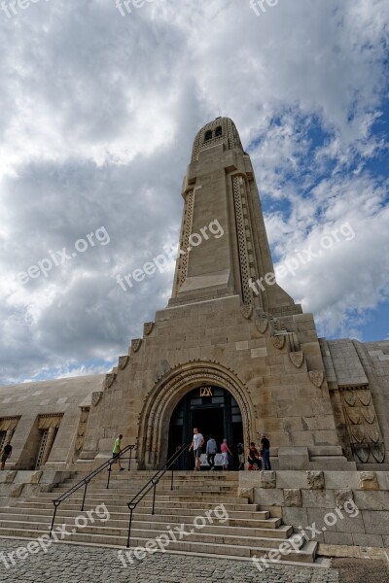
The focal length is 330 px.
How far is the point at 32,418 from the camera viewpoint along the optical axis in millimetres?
17562

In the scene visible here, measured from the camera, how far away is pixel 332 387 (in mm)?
12023

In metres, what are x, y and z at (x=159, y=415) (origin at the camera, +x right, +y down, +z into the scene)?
(-1.38, 4.96, 13.36)

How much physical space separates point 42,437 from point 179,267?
1167cm

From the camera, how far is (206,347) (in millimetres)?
13484

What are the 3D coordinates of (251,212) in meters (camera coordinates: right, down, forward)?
(3.60, -5.02, 21.12)

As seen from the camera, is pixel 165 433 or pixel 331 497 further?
pixel 165 433

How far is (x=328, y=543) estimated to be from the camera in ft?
23.5

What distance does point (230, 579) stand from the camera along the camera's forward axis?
16.8 feet

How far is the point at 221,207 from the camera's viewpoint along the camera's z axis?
19.9 m

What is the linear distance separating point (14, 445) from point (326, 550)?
15.5 m

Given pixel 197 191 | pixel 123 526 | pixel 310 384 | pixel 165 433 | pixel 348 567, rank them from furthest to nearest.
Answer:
pixel 197 191 → pixel 165 433 → pixel 310 384 → pixel 123 526 → pixel 348 567

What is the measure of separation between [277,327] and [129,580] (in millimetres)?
10464

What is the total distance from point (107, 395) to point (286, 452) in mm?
7589

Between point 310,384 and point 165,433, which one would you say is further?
point 165,433

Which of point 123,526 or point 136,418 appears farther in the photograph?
point 136,418

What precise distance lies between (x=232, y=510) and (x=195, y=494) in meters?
1.45

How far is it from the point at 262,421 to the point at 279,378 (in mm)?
1572

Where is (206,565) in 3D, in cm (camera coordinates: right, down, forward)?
(21, 476, 580)

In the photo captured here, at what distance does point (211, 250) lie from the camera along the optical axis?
18344 mm

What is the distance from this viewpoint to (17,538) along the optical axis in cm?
786

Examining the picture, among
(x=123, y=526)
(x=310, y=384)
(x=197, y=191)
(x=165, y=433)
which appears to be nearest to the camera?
(x=123, y=526)

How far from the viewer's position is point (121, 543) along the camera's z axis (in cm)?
700
